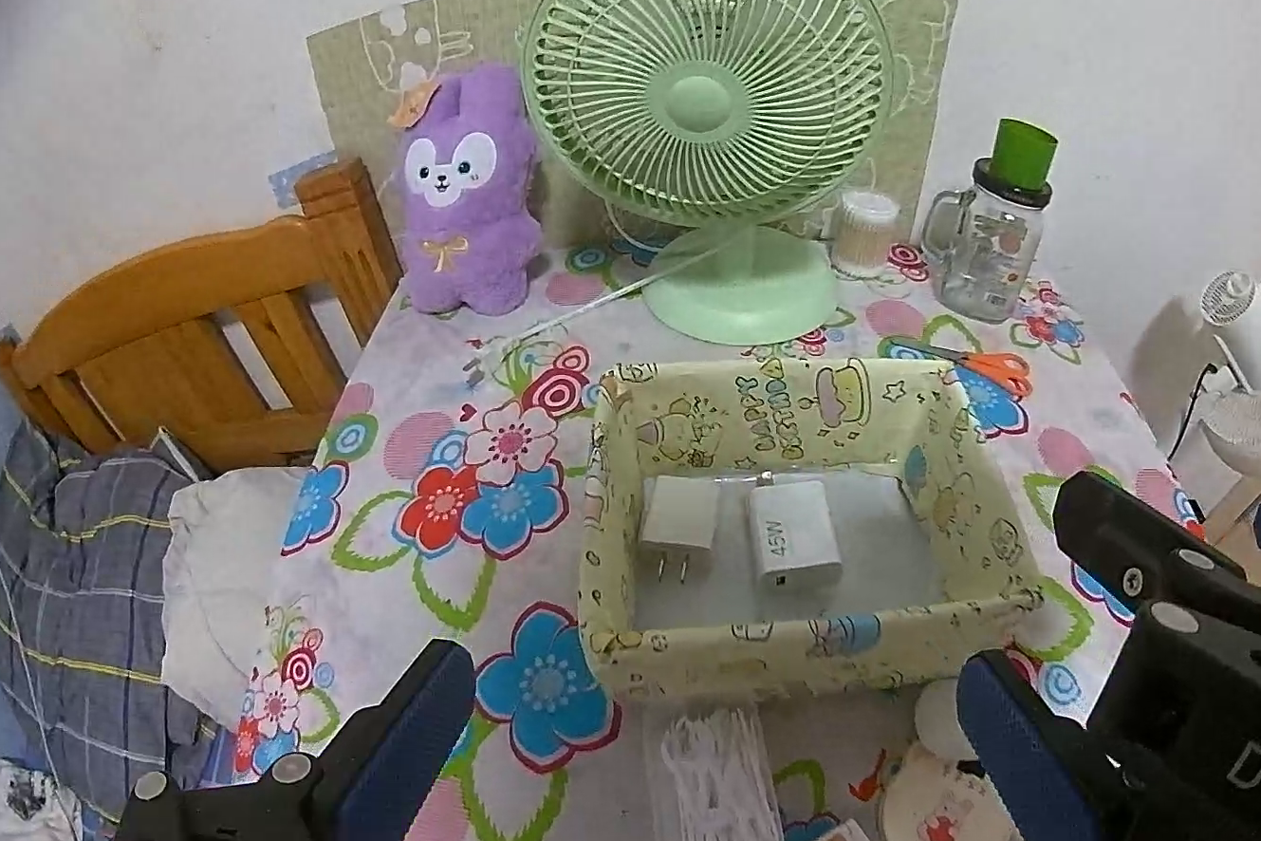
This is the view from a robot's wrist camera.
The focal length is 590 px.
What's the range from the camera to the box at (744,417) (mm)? ~325 mm
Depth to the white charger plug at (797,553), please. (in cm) ~30.5 cm
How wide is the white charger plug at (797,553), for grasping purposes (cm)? ~4.5 cm
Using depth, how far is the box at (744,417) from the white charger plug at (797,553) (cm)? ~8.1 cm
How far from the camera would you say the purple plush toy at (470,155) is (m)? ~0.397 m
